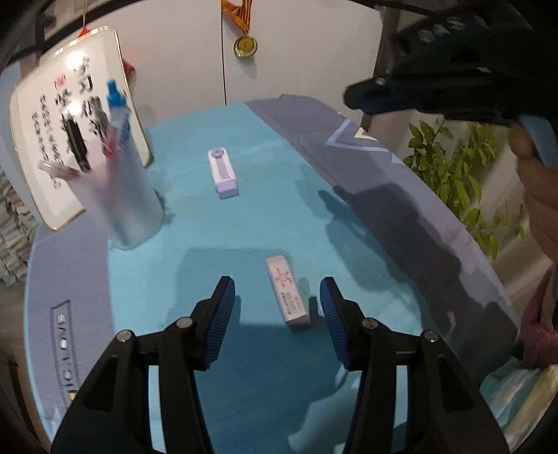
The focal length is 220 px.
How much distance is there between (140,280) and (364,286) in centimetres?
19.2

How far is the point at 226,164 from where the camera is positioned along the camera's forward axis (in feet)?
0.739

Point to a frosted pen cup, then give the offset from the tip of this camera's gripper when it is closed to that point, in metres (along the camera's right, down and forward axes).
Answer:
[130, 203], offset (-0.123, -0.055, 0.014)

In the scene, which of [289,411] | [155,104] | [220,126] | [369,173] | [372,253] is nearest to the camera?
[289,411]

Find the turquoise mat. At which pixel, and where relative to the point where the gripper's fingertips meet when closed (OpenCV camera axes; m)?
(244, 217), offset (-0.034, -0.045, 0.071)

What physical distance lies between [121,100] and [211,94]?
49.4cm

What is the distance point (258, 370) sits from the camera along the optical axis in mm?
121

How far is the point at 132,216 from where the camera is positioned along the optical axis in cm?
15.2

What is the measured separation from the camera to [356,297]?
15.6 centimetres

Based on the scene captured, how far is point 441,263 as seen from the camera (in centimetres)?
17.5

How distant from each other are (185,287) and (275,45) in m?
0.619

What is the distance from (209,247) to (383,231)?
0.168 m

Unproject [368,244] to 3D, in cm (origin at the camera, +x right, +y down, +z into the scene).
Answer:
(8.3, 1.6, 18.8)

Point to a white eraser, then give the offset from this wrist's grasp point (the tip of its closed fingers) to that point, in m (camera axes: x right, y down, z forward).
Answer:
(287, 292), offset (0.006, 0.012, 0.018)

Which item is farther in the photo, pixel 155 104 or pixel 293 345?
pixel 155 104

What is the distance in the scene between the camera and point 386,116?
72.3 cm

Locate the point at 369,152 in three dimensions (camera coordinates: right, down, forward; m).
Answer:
(0.132, -0.113, 0.286)

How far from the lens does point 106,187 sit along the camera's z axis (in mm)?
118

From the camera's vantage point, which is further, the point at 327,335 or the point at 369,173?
the point at 369,173

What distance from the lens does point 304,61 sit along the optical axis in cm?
49.7
